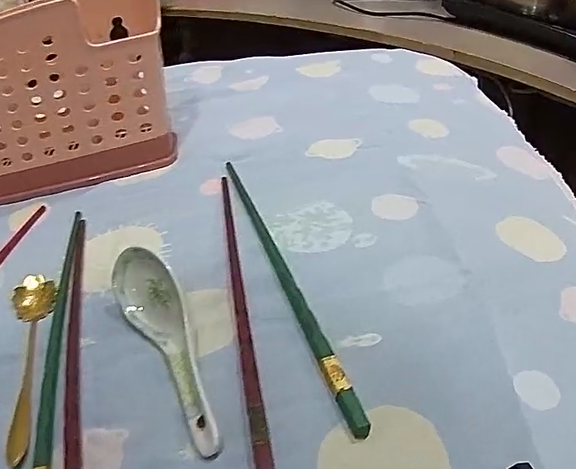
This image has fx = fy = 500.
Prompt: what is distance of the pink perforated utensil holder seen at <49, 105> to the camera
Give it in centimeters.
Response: Somewhere near 33.0 cm.

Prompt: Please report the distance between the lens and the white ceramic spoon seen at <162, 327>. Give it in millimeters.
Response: 243 mm.

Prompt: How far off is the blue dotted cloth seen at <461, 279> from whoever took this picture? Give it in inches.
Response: 10.2 in or so.

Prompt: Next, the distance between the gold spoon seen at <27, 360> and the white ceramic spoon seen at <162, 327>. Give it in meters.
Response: They're about 0.076 m apart.

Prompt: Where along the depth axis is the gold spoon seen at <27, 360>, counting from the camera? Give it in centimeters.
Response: Somewhere near 23.0 cm.

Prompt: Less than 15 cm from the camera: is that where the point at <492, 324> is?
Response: nope

